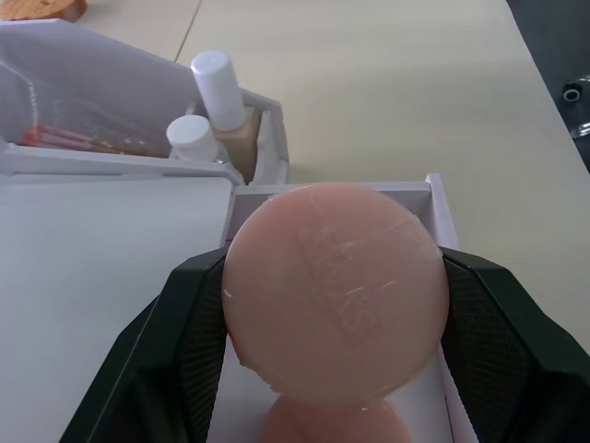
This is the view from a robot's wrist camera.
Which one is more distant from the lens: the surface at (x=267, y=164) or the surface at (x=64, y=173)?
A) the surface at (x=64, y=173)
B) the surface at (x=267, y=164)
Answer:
B
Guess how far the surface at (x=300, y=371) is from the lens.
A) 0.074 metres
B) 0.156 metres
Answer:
A
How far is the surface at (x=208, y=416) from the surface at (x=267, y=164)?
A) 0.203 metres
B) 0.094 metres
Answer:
A
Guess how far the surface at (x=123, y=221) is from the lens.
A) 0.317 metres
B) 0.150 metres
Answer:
B
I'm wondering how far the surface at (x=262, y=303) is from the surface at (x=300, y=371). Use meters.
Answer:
0.016 metres
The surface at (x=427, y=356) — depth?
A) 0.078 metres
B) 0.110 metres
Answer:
A
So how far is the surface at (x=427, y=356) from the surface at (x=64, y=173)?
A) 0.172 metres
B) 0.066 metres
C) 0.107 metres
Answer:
A
